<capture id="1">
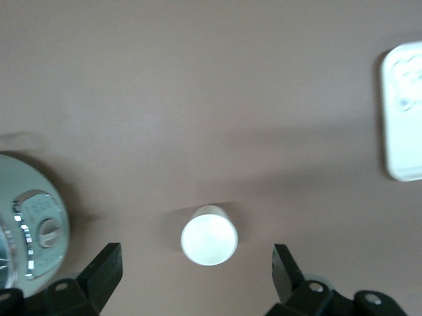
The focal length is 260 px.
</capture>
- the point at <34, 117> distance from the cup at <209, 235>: 13.7 inches
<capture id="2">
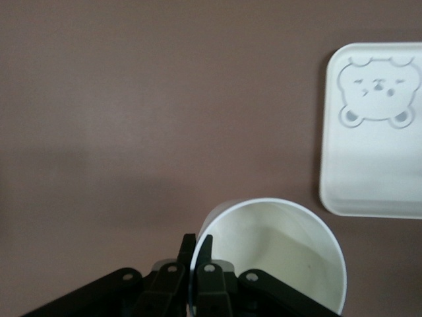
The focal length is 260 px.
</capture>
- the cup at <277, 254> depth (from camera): 7.7 inches
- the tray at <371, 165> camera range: 13.3 inches
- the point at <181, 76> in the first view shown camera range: 16.4 inches
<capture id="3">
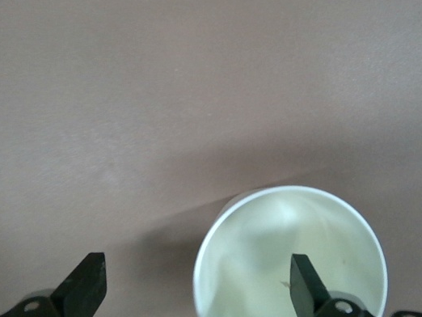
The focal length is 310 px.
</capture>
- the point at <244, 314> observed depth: 7.2 inches
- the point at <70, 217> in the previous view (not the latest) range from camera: 15.2 inches
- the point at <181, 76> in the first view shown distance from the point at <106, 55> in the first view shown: 4.9 inches
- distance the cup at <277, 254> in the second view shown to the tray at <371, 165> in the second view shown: 8.9 inches
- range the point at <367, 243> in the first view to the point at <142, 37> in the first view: 20.6 inches
